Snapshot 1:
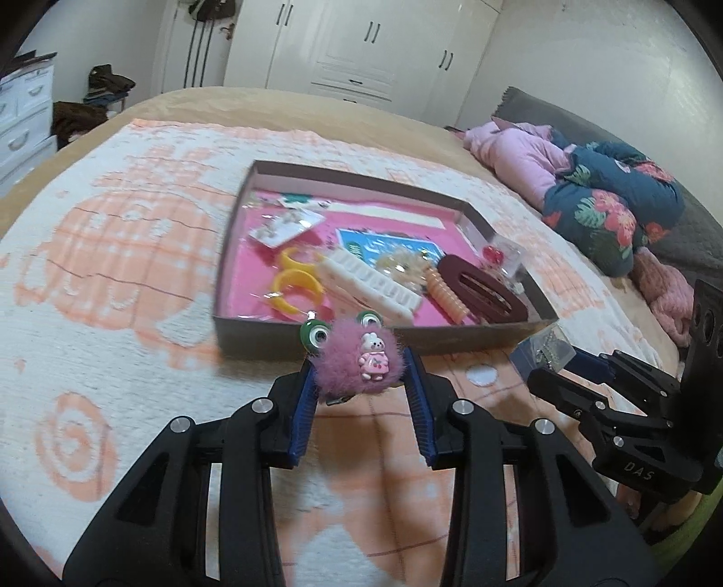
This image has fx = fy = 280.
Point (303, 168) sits 12 inches from the camera.
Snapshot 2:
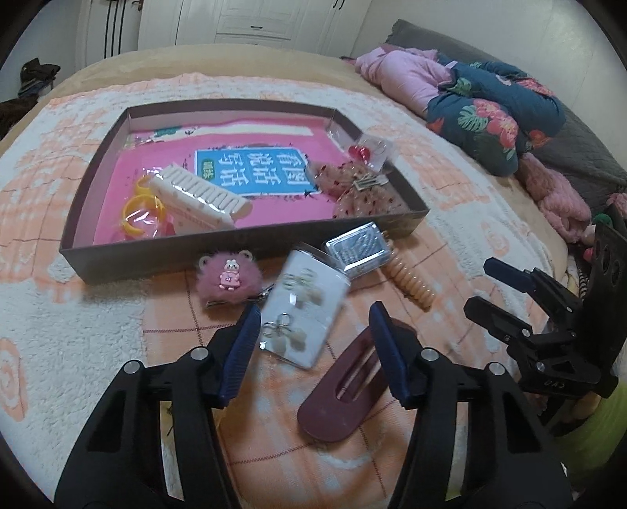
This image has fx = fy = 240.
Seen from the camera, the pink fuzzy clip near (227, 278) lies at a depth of 5 inches.
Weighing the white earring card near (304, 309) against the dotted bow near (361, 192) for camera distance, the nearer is the white earring card.
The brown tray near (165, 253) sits 5 inches from the camera.
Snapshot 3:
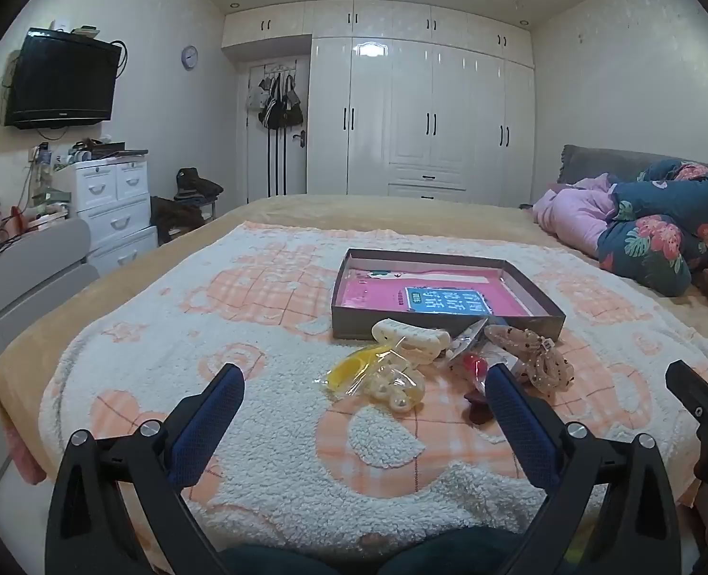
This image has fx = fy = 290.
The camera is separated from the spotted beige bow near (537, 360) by 9 inches.
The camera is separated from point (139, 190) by 49 inches.
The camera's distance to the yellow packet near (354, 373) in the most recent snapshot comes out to 10 inches.
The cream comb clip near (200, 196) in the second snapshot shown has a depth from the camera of 6 inches.
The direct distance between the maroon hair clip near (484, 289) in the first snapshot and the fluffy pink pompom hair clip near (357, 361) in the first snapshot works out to 8 inches.
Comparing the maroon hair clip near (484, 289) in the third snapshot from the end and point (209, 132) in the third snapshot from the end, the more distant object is point (209, 132) in the third snapshot from the end.
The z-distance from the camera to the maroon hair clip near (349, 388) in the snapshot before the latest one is 4 inches.
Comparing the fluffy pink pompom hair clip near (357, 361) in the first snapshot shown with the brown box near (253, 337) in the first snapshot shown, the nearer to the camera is the fluffy pink pompom hair clip.
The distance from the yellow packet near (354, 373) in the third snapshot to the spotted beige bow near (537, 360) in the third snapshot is 7 inches.
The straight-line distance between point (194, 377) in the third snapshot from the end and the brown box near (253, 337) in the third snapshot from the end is 2 inches.
